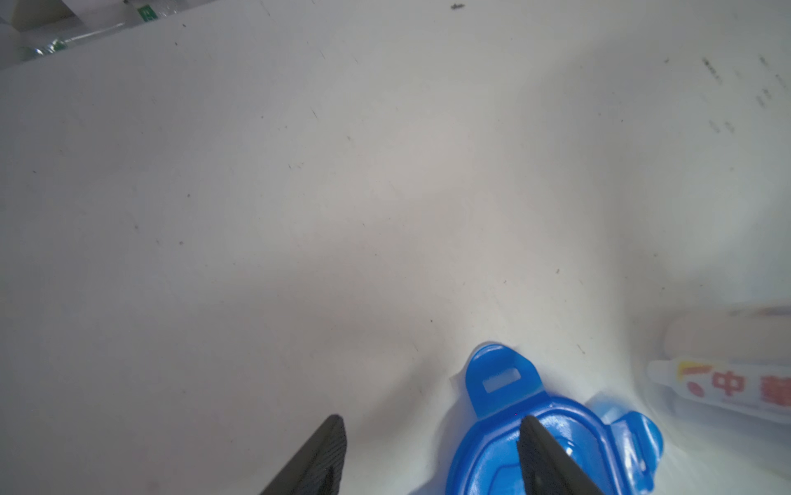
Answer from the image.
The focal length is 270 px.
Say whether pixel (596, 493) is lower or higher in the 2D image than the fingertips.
lower

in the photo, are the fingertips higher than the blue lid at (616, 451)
yes

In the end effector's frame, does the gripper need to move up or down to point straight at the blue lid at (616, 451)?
down

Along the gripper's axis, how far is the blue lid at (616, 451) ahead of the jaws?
0.8 in

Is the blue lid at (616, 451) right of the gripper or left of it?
right

